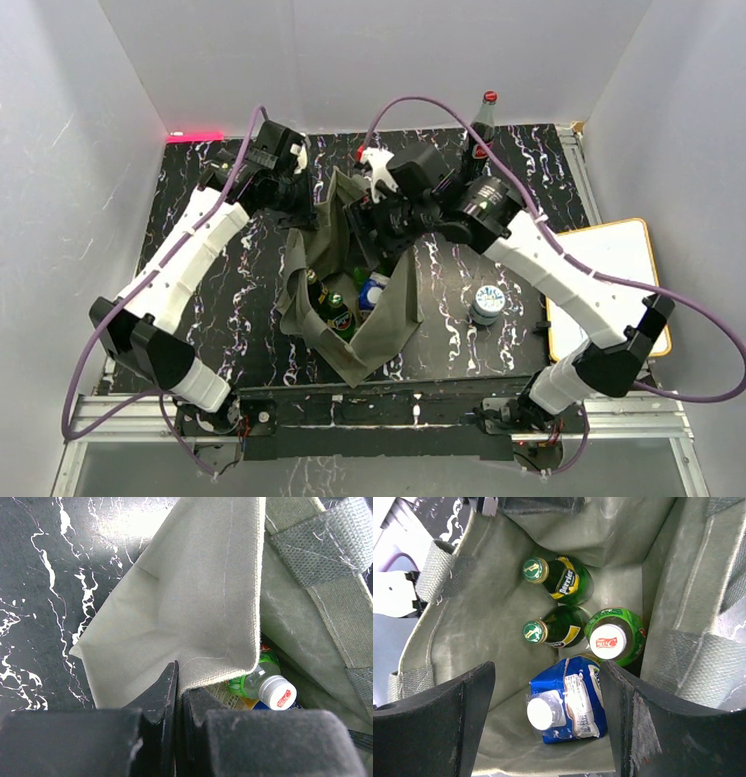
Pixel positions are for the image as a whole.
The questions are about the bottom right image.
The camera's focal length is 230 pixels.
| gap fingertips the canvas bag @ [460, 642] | 0.139 metres. |
